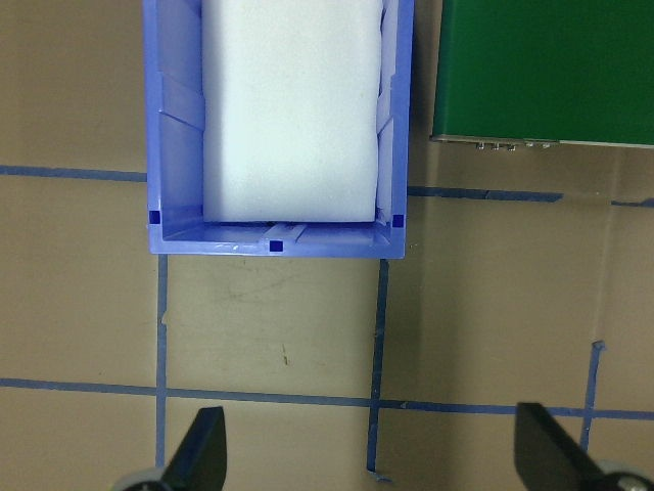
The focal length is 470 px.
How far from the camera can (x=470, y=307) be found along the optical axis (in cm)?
51.0

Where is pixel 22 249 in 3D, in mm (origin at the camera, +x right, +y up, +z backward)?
(-335, -3, -513)

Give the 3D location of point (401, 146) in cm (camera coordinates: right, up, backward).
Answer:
(5.3, 7.6, -36.1)

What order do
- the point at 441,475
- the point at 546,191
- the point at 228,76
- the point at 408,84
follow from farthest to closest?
the point at 441,475
the point at 546,191
the point at 228,76
the point at 408,84

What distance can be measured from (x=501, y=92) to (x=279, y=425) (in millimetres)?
412

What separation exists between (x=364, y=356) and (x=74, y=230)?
34.2cm

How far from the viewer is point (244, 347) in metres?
0.52

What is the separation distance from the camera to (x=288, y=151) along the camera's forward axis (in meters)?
0.46

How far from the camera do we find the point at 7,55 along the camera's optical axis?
48.7 cm

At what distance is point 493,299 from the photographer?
0.51 m

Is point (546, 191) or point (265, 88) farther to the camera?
point (546, 191)

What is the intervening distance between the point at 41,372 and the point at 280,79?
41.8cm

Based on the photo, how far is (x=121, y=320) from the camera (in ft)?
1.71

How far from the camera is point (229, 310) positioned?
51.6 centimetres

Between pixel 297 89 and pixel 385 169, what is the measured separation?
123 millimetres

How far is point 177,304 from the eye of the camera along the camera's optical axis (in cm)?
51.7

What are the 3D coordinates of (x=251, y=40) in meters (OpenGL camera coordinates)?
(-0.075, 0.194, -0.446)

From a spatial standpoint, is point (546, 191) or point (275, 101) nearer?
point (275, 101)

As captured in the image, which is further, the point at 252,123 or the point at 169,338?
the point at 169,338

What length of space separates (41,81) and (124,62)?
9.0 centimetres

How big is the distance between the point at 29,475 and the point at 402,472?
0.43 meters

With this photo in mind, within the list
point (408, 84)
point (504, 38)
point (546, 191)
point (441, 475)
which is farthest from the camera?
point (441, 475)

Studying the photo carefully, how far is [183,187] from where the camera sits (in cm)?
41.1
